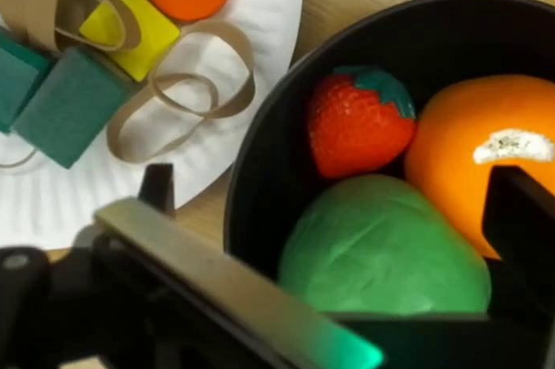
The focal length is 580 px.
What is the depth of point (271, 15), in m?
0.248
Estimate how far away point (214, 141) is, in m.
0.257
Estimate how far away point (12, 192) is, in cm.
25.6
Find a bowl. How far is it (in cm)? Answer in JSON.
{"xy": [475, 13], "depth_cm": 21.0}
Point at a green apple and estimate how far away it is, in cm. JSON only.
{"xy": [384, 250], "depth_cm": 19.8}
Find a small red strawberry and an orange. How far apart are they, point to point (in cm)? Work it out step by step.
Small red strawberry: at (357, 126), depth ~ 22.2 cm
Orange: at (553, 123), depth ~ 20.8 cm
Difference across the image ~ 6.6 cm
Depth difference = 22.2 - 20.8 = 1.4 cm
Total distance = sqrt(difference across the image**2 + depth difference**2) = sqrt(6.6**2 + 1.4**2) = 6.7 cm
